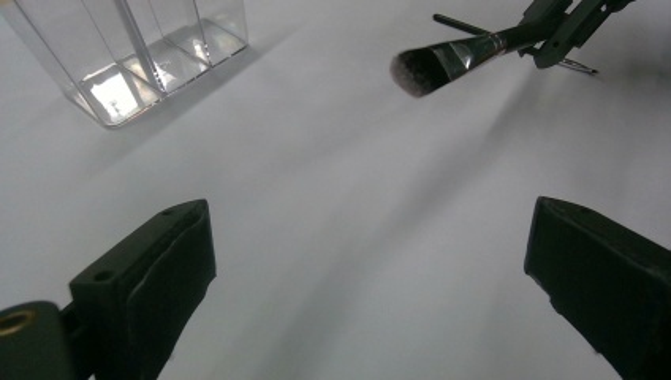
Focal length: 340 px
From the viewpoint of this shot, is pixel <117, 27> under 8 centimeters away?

no

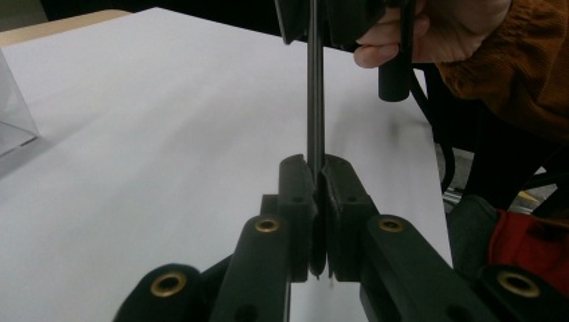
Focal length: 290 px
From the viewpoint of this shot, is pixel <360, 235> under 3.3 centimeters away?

no

